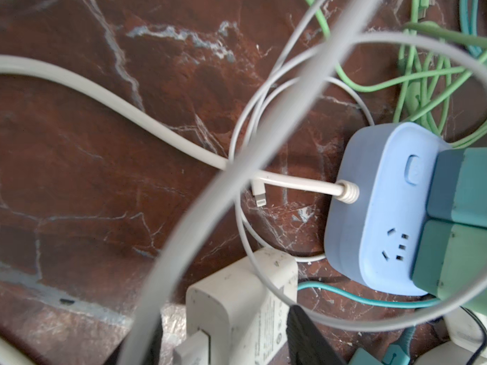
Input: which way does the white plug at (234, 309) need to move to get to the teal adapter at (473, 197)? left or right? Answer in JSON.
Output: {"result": "right"}
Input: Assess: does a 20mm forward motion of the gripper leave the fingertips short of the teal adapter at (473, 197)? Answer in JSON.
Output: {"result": true}
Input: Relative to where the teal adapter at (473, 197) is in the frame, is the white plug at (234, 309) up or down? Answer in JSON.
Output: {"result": "down"}
